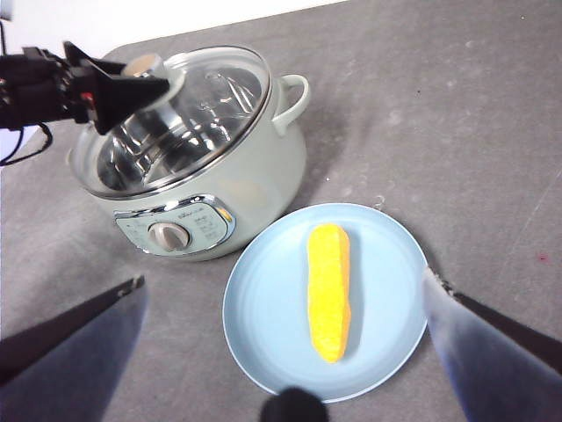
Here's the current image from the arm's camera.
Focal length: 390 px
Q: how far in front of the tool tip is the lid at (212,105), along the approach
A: 17 inches
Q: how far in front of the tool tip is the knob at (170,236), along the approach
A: 9 inches
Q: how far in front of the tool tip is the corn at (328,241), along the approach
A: 9 inches
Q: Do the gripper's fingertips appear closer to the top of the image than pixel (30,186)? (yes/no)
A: No
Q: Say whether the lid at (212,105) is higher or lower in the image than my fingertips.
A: Higher
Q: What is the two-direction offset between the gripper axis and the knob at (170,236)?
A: 5 inches to the left, 4 inches down
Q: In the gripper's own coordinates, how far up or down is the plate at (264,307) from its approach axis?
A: 7 inches down
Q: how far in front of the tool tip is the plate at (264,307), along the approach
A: 9 inches
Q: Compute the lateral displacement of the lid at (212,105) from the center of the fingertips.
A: 4 inches to the left
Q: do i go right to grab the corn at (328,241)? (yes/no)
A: Yes
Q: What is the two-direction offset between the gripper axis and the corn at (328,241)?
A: 2 inches to the right, 4 inches down
